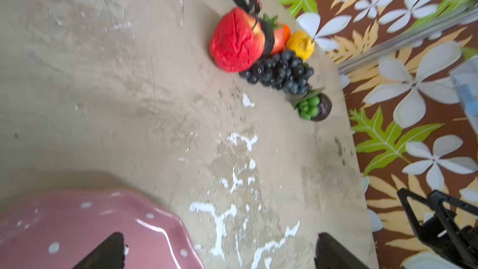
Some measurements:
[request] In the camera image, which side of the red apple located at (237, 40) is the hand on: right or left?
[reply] Left.
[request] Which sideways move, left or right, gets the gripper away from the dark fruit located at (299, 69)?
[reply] Left.
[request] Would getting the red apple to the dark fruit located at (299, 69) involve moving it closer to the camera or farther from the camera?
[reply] Farther.
